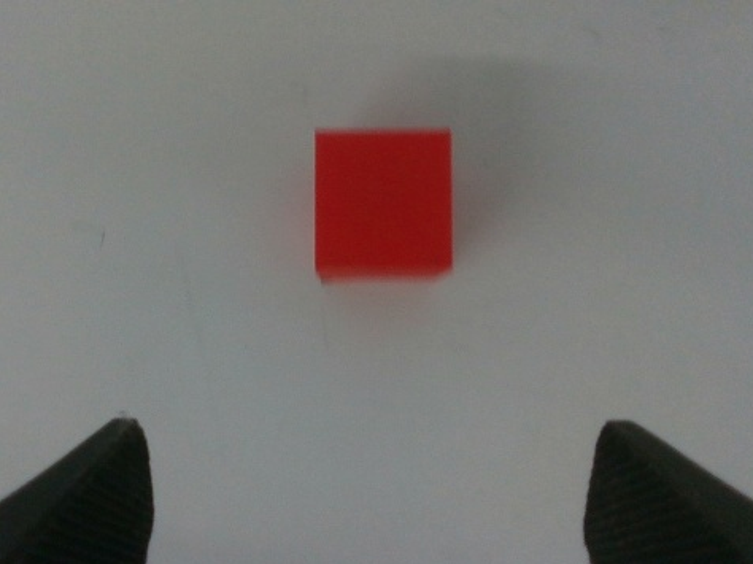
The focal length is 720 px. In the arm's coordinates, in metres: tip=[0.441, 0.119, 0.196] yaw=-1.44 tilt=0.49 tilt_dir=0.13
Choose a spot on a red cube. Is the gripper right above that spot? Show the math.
Red cube: pixel (383, 169)
Where the gripper would land: (341, 426)
Error right in the picture ≈ 0.013 m
Error up in the picture ≈ 0.092 m
Picture right, in the arm's axes = (cos(yaw), sin(yaw)) = (cos(-1.44), sin(-1.44)) = (0.130, -0.991)
Picture up, in the arm's axes = (-sin(yaw), cos(yaw)) = (0.991, 0.130)
Move = error right × picture right + error up × picture up = 0.013 × (0.130, -0.991) + 0.092 × (0.991, 0.130) = (0.093, -0.001) m
Goal = tip + move = (0.441, 0.119) + (0.093, -0.001) = (0.534, 0.118) m
Length of the move = √(0.093² + (-0.001)²) = 0.093 m
Lined up (within 0.02 m)? 0.093 ≥ 0.02, so no
